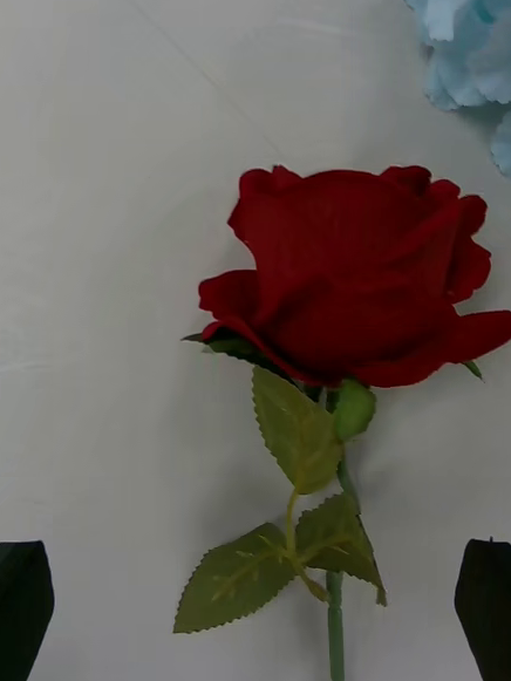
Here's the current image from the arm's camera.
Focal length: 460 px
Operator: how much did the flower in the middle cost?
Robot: can't tell from a photo
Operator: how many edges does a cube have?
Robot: twelve edges
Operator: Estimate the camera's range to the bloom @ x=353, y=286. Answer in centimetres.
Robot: 11.3 centimetres.
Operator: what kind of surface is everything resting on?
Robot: it's a plain, pale greyish-white surface with a few faint marks.
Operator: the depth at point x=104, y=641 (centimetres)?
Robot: 17.5 centimetres.
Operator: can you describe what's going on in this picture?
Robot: a red rose with a green stem and a few leaves is lying on a pale, plain surface. part of a light blue ruffled flower shows in the top right corner. two dark gripper fingers poke in at the lower left and right edges.
